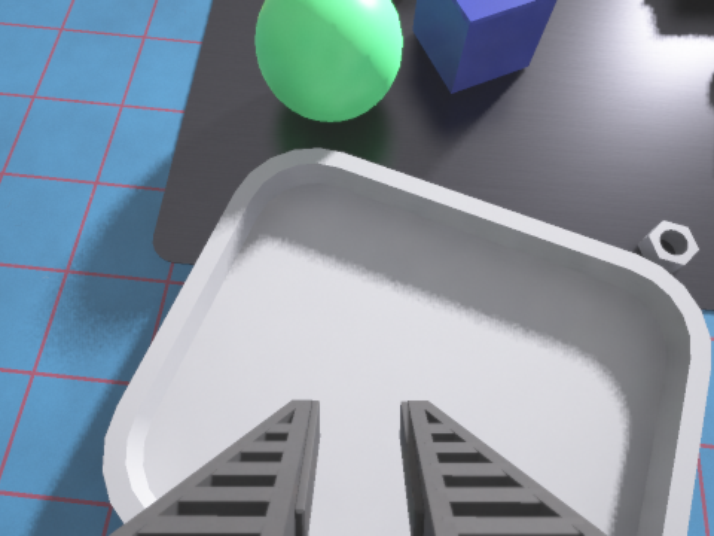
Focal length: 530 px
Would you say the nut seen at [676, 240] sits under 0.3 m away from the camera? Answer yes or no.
yes
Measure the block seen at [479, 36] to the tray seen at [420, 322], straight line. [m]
0.133
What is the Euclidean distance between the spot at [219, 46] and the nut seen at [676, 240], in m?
0.248
